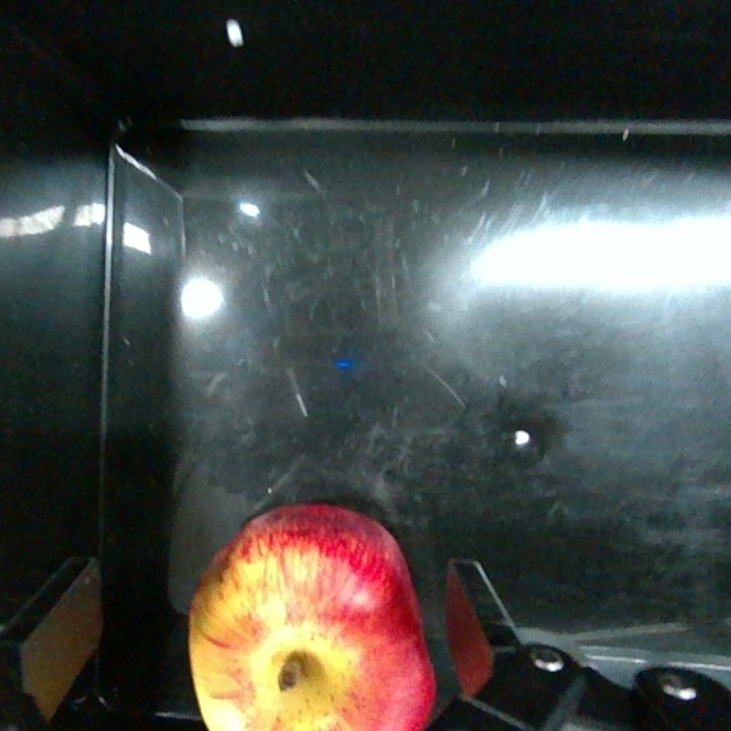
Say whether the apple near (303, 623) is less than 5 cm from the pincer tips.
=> yep
